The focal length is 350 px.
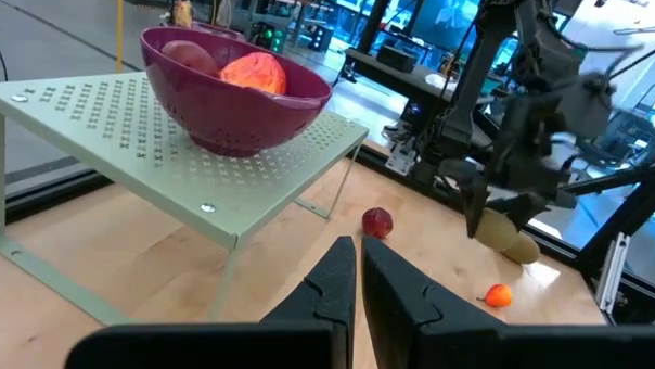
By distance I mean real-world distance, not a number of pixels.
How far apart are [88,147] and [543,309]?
62.7cm

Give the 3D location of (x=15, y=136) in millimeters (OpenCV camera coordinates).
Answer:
(-1574, -244, 1732)

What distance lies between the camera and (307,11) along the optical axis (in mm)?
4906

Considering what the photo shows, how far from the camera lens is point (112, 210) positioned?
1.314ft

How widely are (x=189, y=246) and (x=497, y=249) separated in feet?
1.328

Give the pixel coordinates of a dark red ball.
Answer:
[188, 60]

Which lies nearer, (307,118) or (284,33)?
(307,118)

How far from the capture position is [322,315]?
61 millimetres

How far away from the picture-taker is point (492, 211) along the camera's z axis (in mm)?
487

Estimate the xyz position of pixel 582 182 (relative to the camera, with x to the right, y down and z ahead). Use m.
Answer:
(0.480, -0.003, 0.661)

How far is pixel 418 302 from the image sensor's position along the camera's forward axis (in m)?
0.066

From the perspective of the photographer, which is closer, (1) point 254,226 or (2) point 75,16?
(1) point 254,226

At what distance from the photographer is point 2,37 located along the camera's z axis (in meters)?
2.617

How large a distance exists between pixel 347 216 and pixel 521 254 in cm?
33.2

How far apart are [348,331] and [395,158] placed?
78.4cm

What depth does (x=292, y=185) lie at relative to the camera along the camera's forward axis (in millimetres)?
283

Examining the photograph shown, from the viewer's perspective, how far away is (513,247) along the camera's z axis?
0.638 metres
